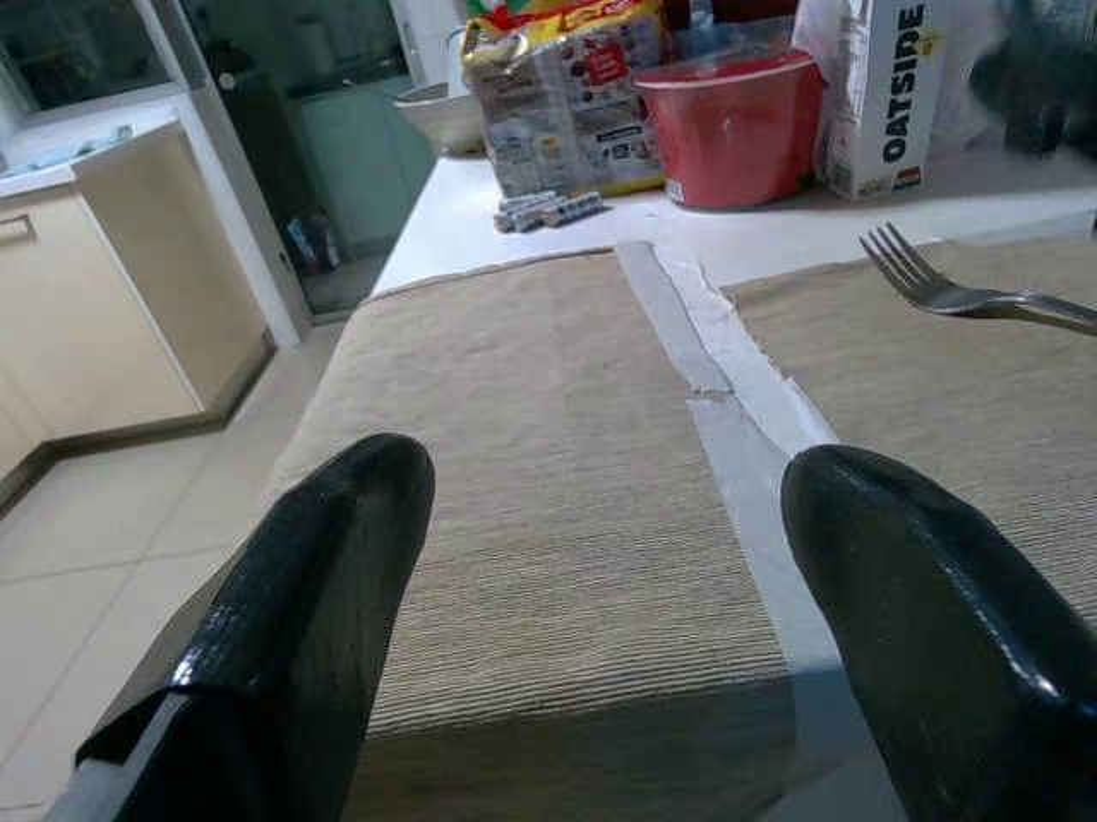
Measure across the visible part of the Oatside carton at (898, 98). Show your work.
Actual size: about 5.8 cm
Edges: (834, 88), (935, 105)
Size in pixels = sqrt((935 - 834)^2 + (105 - 88)^2) = 102 px
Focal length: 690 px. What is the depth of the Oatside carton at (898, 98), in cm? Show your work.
Depth = focal length * actual size / size in pixels = 690 * 5.8 / 102 = 39.2 cm
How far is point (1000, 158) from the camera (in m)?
0.435
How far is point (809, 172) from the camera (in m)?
0.446
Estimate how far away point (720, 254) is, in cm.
40.1
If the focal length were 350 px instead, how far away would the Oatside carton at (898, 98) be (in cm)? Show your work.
Depth = focal length * actual size / size in pixels = 350 * 5.8 / 102 = 19.9 cm
